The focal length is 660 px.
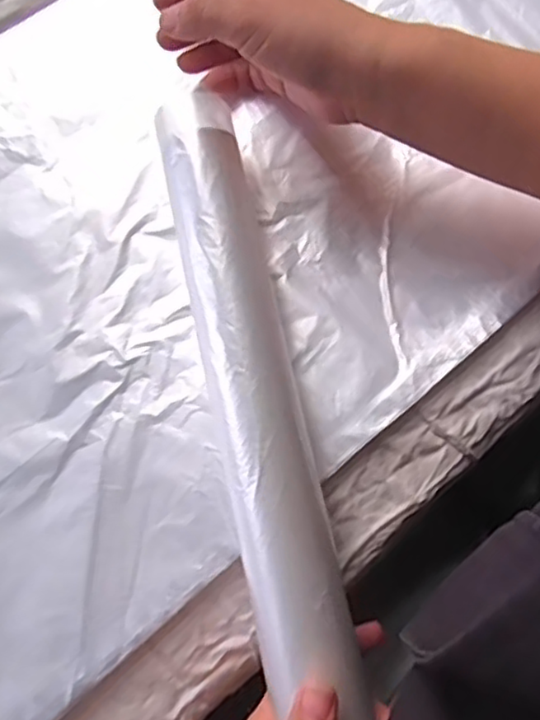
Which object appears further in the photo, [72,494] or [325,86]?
[72,494]

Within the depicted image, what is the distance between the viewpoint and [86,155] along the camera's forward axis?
0.366 meters

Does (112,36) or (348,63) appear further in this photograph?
(112,36)

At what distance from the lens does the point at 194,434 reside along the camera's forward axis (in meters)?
0.334

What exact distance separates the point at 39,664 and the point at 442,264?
0.268m

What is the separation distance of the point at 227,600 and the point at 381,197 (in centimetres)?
22.1

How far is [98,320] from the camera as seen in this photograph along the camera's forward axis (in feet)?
1.143

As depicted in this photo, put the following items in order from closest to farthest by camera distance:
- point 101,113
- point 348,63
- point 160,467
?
point 348,63, point 160,467, point 101,113

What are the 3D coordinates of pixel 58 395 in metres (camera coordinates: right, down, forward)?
(-0.103, 0.016, 0.343)

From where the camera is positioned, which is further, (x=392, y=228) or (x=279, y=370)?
(x=392, y=228)

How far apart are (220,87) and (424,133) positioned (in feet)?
0.418

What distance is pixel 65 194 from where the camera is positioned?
363mm

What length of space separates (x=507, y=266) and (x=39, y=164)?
0.263 metres

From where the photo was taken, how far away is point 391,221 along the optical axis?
353mm

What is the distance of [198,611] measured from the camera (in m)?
0.325

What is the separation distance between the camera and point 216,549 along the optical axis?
319 mm

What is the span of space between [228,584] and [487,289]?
0.645 ft

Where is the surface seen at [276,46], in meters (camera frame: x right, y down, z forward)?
(0.003, -0.142, 0.285)

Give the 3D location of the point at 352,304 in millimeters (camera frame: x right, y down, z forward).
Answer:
(44, -30, 342)

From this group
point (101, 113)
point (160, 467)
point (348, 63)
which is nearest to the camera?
point (348, 63)

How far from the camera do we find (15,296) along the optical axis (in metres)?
0.354

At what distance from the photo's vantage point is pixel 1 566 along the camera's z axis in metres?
0.328

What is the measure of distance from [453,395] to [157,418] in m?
0.151
